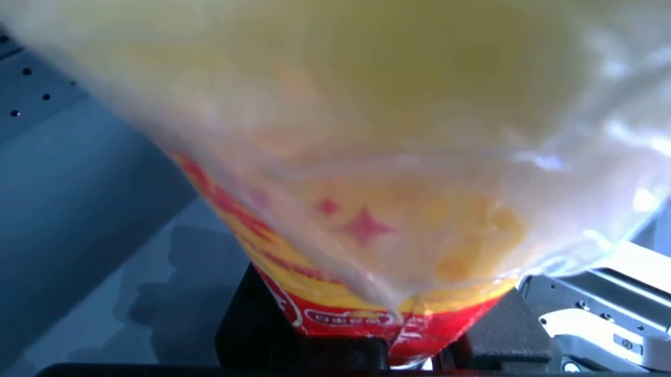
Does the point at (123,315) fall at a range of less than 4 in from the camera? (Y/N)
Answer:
N.
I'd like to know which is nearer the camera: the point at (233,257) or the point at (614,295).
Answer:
The point at (233,257).
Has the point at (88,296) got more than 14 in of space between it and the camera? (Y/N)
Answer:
N.
